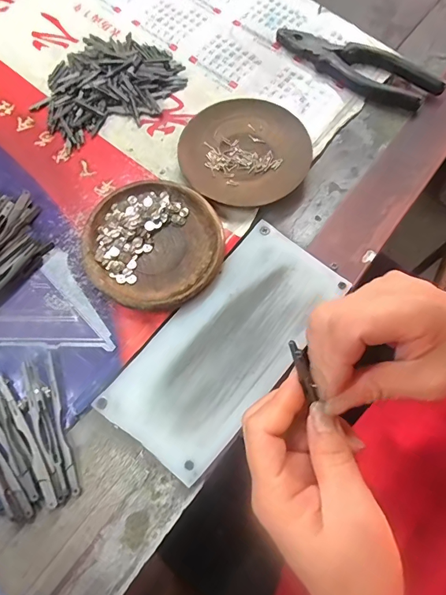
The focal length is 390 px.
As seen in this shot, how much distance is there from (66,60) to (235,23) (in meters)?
0.183

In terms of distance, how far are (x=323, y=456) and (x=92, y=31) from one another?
46.4cm

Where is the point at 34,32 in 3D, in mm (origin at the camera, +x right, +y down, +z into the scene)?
(-199, -280, 415)

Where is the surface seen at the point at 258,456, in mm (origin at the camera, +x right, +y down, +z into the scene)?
(19, 83, 206)

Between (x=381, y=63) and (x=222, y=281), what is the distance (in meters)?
0.283

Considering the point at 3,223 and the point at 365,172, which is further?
the point at 365,172

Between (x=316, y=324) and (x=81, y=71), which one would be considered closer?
(x=316, y=324)

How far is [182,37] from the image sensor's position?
0.416 metres

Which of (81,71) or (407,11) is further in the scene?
(407,11)

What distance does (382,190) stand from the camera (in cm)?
35.6

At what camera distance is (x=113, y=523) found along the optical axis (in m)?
0.268

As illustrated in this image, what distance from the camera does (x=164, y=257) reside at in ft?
1.068

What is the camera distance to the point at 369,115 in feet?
1.271

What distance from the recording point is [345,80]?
1.277 feet

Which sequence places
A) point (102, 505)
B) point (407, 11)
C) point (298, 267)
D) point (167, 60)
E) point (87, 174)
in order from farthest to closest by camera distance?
1. point (407, 11)
2. point (167, 60)
3. point (87, 174)
4. point (298, 267)
5. point (102, 505)

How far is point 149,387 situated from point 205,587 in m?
0.281

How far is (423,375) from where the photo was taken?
0.671 ft

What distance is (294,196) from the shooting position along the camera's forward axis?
13.84 inches

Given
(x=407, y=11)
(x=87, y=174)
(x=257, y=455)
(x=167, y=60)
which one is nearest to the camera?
(x=257, y=455)

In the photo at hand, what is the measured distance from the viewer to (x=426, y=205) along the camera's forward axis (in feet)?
3.535

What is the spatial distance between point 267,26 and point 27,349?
406 millimetres

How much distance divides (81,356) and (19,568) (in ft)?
0.470

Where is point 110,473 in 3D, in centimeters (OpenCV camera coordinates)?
(-8.0, 12.5, 27.8)
